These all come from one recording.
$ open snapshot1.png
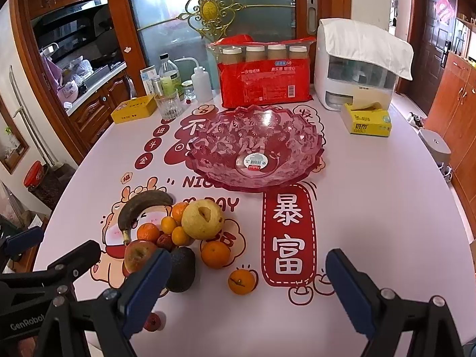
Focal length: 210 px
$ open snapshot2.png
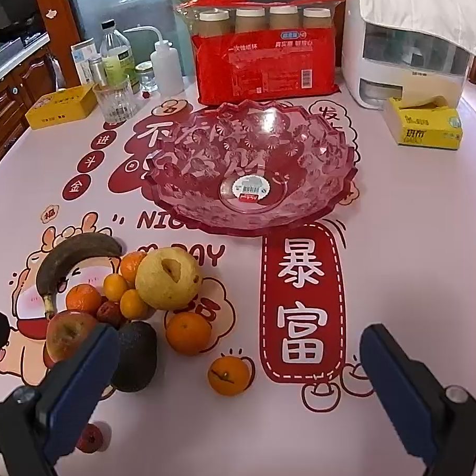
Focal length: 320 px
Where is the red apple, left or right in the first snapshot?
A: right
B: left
B
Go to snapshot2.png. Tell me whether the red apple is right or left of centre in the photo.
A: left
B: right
A
